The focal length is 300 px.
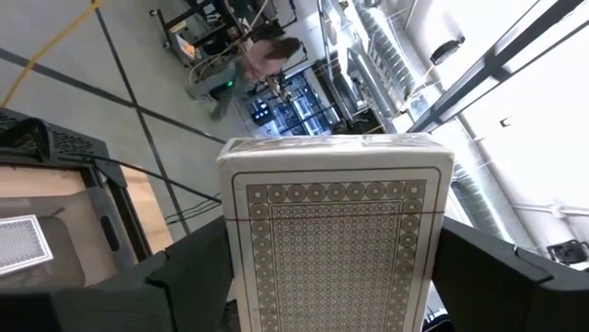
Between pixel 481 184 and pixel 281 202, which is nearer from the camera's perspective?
pixel 281 202

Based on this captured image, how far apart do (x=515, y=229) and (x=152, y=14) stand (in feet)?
17.969

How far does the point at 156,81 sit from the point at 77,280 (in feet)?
10.381

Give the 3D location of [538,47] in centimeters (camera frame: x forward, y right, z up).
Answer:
(213.8, 175.4, 88.0)

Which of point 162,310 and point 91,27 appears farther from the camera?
point 91,27

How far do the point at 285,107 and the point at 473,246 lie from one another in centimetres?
539.8

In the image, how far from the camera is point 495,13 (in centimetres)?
281.3

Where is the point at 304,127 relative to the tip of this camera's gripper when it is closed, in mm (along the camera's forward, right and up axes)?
(5196, 120, 752)

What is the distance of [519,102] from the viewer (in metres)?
3.089

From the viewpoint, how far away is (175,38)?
147.99 inches

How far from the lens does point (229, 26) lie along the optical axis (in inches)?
157.53

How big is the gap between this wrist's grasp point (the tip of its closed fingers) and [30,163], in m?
0.521

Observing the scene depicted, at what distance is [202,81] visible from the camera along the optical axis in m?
3.848

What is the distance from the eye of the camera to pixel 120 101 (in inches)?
92.74

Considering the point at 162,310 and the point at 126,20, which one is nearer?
the point at 162,310

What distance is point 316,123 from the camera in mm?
5281

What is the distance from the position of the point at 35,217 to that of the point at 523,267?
1.706 feet

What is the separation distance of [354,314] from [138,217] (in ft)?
2.042

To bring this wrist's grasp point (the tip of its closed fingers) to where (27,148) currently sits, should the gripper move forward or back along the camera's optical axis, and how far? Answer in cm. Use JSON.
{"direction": "forward", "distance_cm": 33.7}

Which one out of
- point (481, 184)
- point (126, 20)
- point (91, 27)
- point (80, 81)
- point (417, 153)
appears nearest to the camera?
point (417, 153)

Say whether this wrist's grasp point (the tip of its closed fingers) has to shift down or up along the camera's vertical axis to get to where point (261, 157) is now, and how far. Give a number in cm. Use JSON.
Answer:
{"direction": "up", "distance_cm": 2.2}

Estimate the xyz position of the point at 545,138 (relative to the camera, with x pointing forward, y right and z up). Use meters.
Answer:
(2.997, 2.526, 0.308)

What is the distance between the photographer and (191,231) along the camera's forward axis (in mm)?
2451

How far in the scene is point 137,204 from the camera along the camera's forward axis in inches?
24.81

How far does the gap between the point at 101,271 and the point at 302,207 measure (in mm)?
483

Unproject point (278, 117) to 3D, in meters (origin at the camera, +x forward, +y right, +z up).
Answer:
(5.402, -0.334, 0.930)

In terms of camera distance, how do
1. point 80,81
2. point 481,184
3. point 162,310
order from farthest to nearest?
point 481,184
point 80,81
point 162,310
